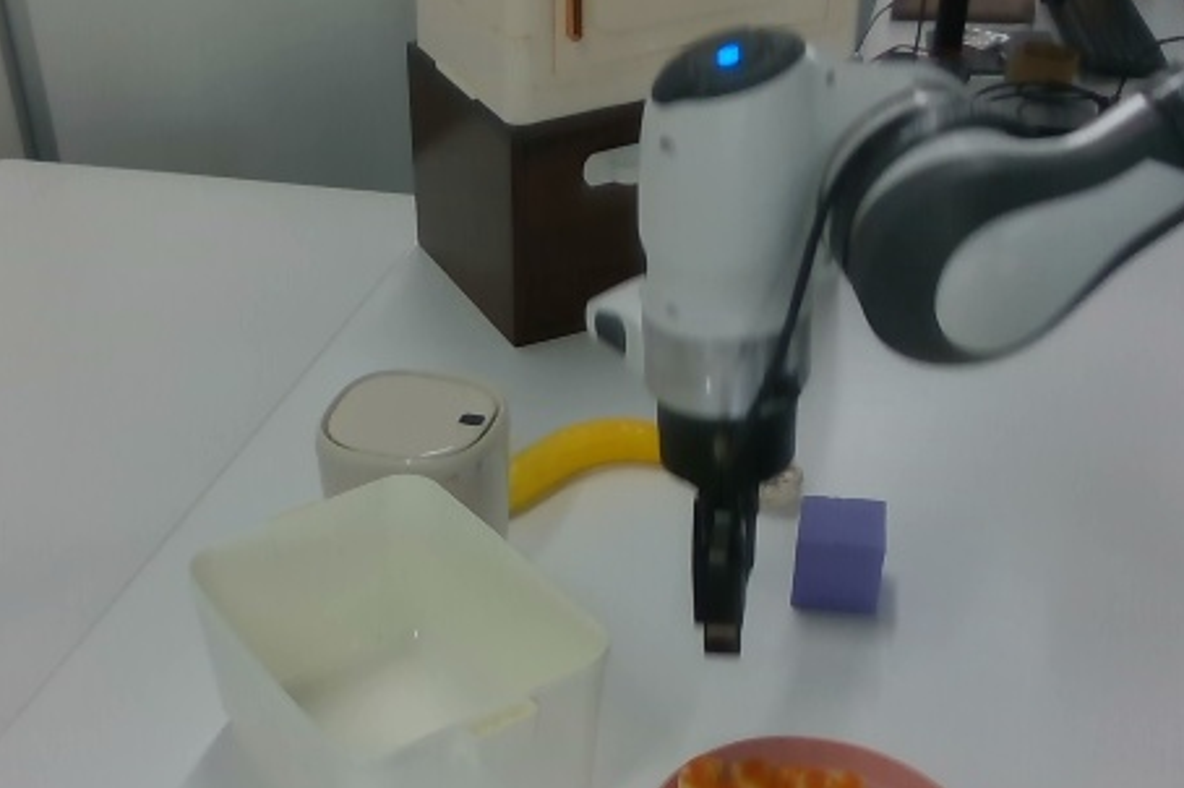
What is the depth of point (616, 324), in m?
0.86
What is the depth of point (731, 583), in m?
0.86
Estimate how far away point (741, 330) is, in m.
0.79
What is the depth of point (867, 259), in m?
0.71
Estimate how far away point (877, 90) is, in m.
0.75
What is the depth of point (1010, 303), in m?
0.69
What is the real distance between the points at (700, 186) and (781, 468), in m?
0.18
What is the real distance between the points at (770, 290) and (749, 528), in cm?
15.9
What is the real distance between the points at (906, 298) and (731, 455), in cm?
16.2
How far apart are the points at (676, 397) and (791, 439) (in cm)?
7.7
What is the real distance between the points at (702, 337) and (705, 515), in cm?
11.6
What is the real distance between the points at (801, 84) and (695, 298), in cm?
11.2
